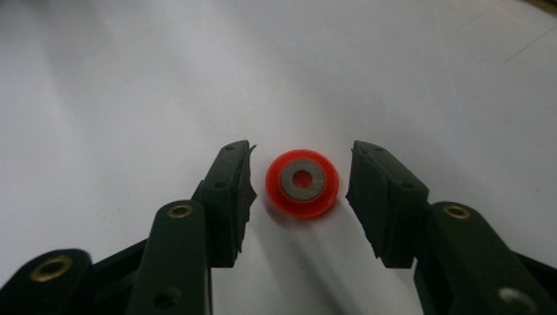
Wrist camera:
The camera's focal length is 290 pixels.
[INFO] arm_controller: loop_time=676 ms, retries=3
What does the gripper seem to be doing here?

Picking up a small round object

If I'm looking through this camera, how far away is the small red disc seen at (302, 183)? Use a full sentence.

The small red disc seen at (302, 183) lies at roughly 4.6 inches from the camera.

How long would a straight line from the small red disc seen at (302, 183) to the spot at (443, 109) be? Use a full sentence.

The 3D distance between the small red disc seen at (302, 183) and the spot at (443, 109) comes to 3.1 inches.

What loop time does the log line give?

The log line gives a loop time of 676 ms.

How far does the spot at (465, 192) lie from the point of view of this shot? Use a full sentence.

The spot at (465, 192) has a depth from the camera of 4.6 inches.

Depth reading at the spot at (443, 109)? Use a full sentence.

Looking through the camera, the spot at (443, 109) is about 5.3 inches away.

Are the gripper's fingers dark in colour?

Yes, they are dark.

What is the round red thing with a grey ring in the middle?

It looks like a small red plastic part with a grey ring set around its centre.

